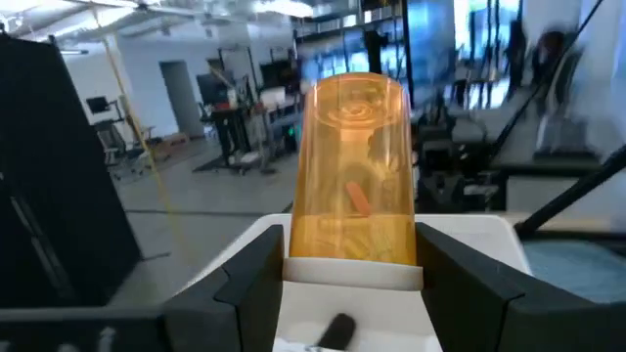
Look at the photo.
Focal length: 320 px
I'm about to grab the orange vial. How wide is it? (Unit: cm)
Something like 3.9 centimetres.
